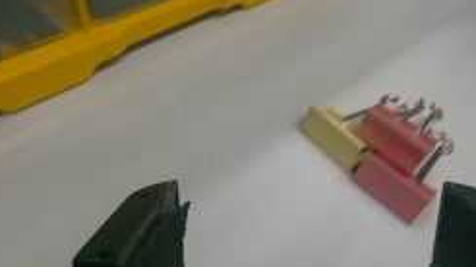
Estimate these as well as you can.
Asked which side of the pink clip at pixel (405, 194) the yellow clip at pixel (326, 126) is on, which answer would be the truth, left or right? left
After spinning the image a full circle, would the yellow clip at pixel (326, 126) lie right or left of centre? right
